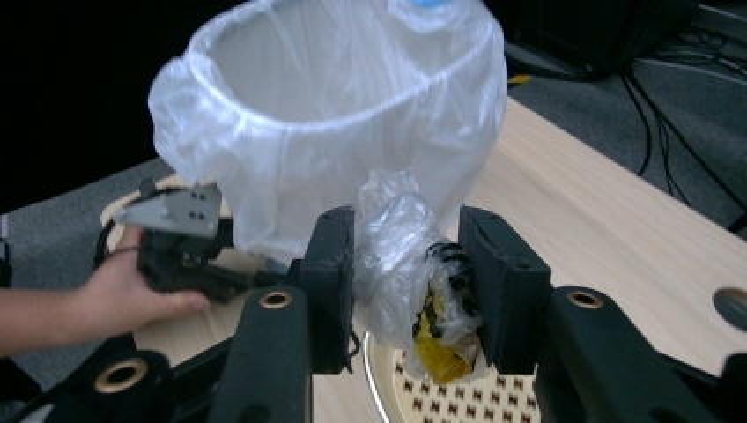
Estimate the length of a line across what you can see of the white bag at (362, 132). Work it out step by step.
Physical size ≈ 25.2 cm
Opposite edges: (155, 132), (499, 132)
Size in pixels = 499 - 155 = 344 px
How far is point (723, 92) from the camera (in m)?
1.570
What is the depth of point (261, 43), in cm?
32.9
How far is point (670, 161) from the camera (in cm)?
135.8
